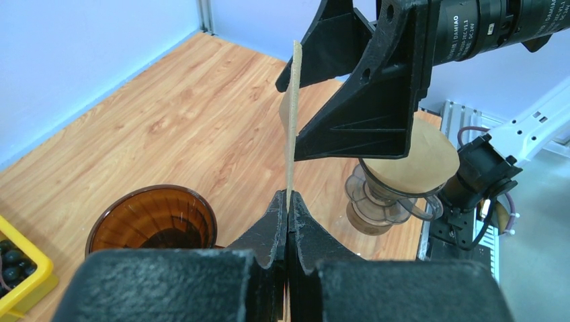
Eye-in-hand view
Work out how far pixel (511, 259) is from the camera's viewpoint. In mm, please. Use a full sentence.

From where the picture was taken, pixel (511, 259) is about 489 mm away.

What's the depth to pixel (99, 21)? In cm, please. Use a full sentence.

The estimated depth of pixel (99, 21) from the camera is 58.4 cm.

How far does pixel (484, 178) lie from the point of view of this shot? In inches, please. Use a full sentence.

Pixel (484, 178) has a depth from the camera of 17.2 in.

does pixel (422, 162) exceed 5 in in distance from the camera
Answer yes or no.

yes

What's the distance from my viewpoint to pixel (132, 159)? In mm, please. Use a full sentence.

Pixel (132, 159) sits 545 mm from the camera.

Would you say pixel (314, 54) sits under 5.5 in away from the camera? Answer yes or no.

no

